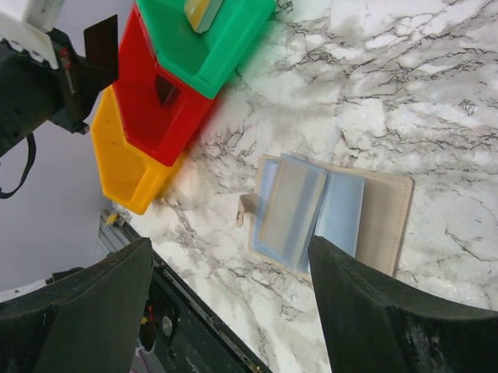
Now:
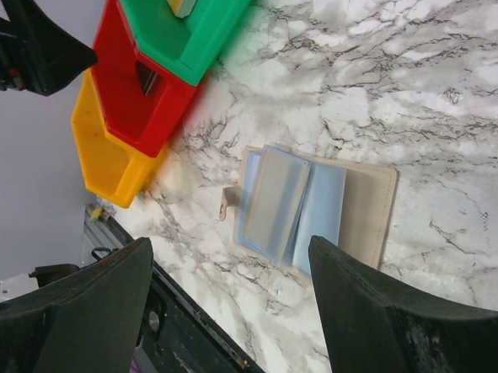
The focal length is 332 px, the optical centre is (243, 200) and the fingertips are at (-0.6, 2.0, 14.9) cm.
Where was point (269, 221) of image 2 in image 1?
[285, 228]
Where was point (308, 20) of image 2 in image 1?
[326, 34]
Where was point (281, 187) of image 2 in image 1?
[298, 194]
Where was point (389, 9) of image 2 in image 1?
[405, 24]
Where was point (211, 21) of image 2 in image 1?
[230, 36]
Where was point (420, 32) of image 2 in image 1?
[436, 46]
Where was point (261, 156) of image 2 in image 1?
[278, 164]
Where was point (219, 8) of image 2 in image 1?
[239, 24]
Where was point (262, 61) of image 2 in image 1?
[280, 72]
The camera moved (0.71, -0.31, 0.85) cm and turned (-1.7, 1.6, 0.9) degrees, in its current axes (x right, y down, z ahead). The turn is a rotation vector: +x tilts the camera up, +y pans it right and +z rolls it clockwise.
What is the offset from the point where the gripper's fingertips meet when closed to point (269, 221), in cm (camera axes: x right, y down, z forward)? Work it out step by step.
Same point in image 1: (285, 228)
Lens distortion: small
Without the rotation = (285, 228) rotated by (1.7, -1.6, -0.9) degrees = (276, 217)
Parallax in x = 276 − 269 = 7 px, too small to triangulate
Depth by eye ≈ 30.0 cm
Right of the camera = (x − centre x) × depth / focal length = (269 − 243) × 30.0 / 332 = 2.3 cm
Down from the camera = (y − centre y) × depth / focal length = (221 − 200) × 30.0 / 332 = 1.9 cm
From the fingertips = (right, down, depth) − fingertips = (2.3, 1.9, 30.0) − (-0.6, 2.0, 14.9) = (2.9, -0.1, 15.1) cm
Between the fingers? no
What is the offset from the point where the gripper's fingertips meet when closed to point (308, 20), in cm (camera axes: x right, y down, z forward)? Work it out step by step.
Same point in image 1: (326, 34)
Lens distortion: small
Without the rotation = (326, 34) rotated by (1.7, -1.6, -0.9) degrees = (315, 21)
Parallax in x = 315 − 308 = 7 px, too small to triangulate
Depth by eye ≈ 27.7 cm
Right of the camera ≈ 5.5 cm
Down from the camera ≈ -15.2 cm
From the fingertips = (right, down, depth) − fingertips = (5.5, -15.2, 27.7) − (-0.6, 2.0, 14.9) = (6.1, -17.2, 12.8) cm
Between the fingers? no
